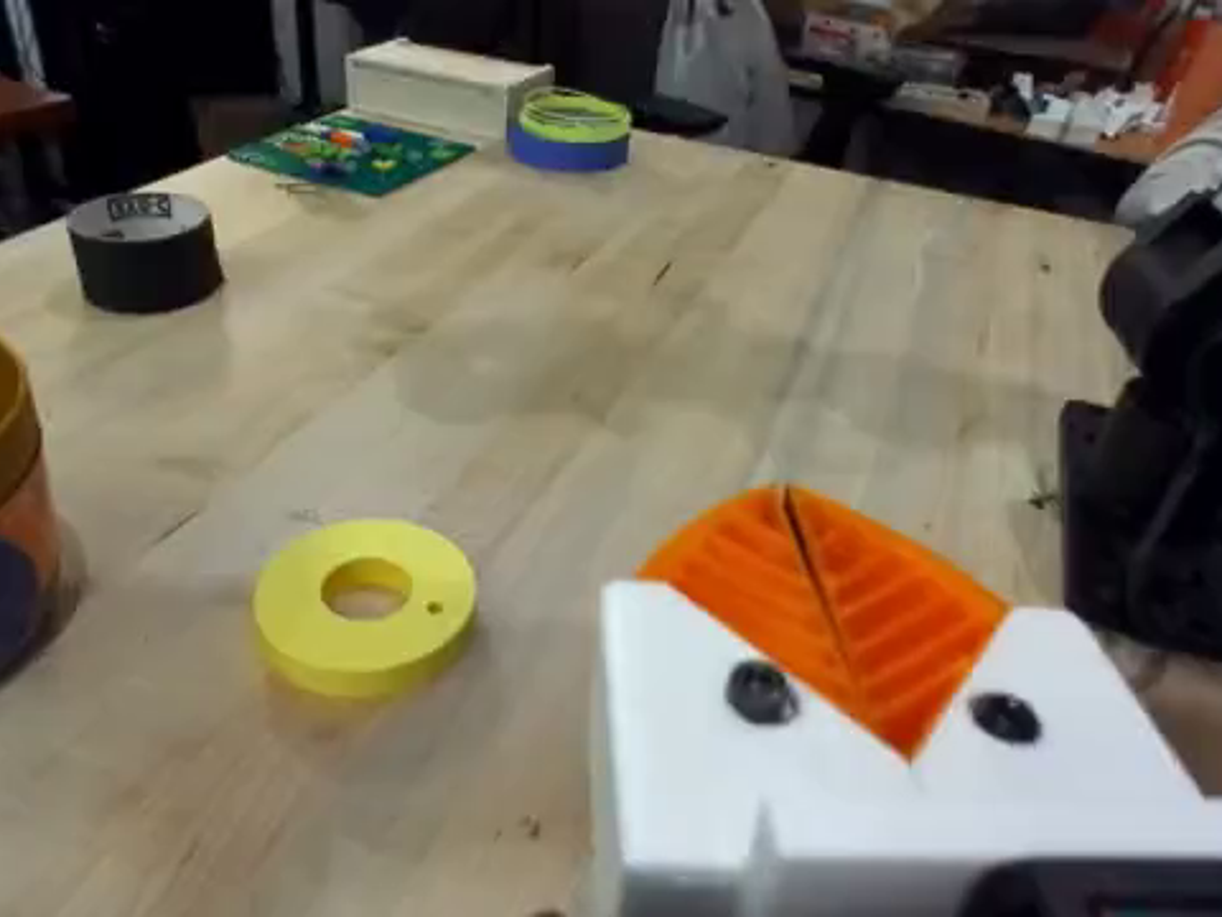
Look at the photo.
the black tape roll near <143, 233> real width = 8.1 cm
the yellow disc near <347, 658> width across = 8.4 cm
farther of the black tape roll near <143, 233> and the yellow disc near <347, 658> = The black tape roll
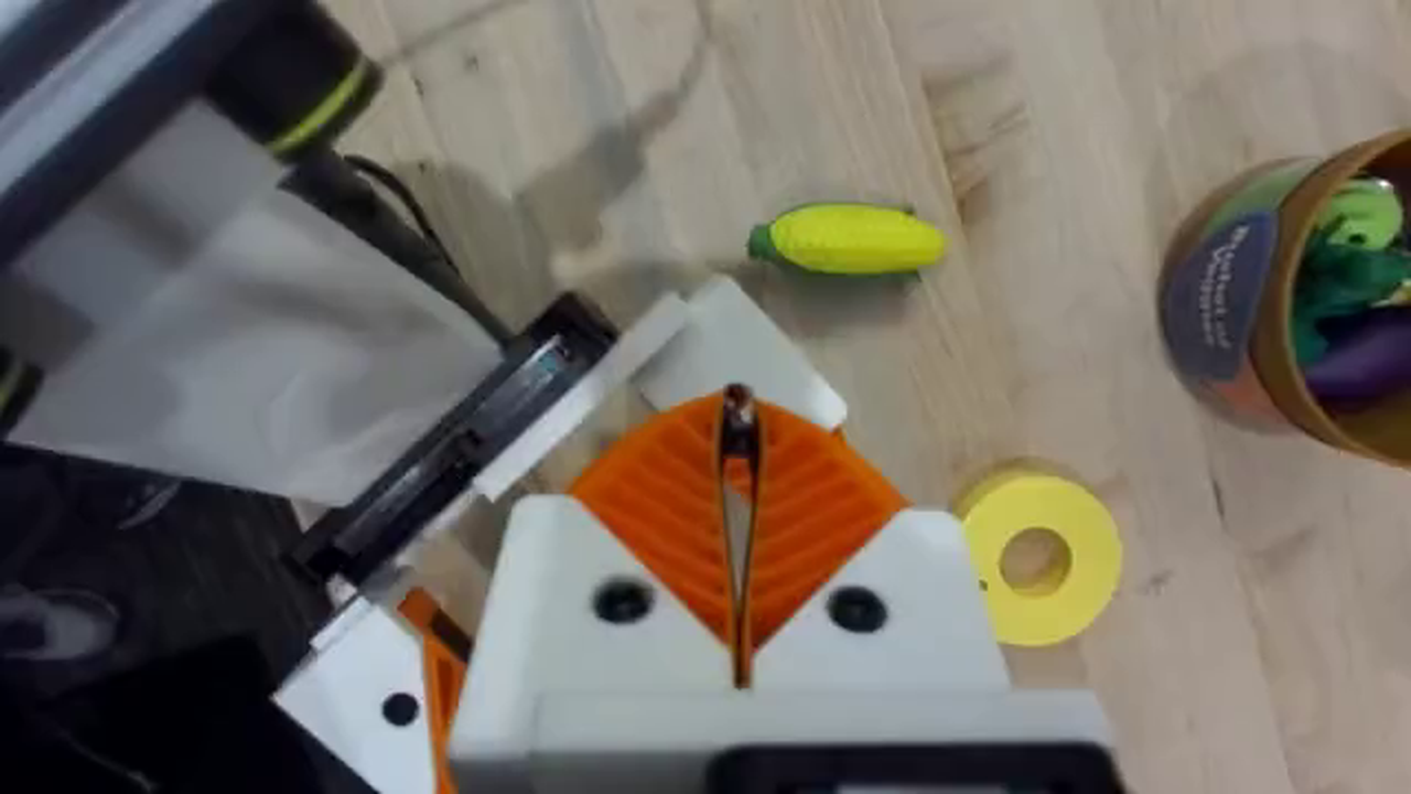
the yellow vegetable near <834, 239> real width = 3.2 cm
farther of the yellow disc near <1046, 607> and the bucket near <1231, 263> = The yellow disc
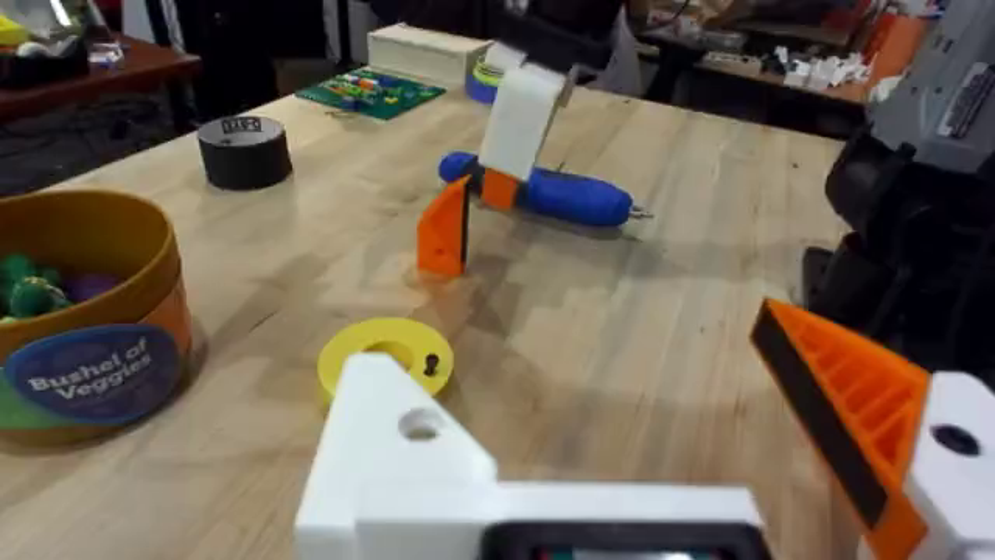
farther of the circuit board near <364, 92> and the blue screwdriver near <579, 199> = The circuit board
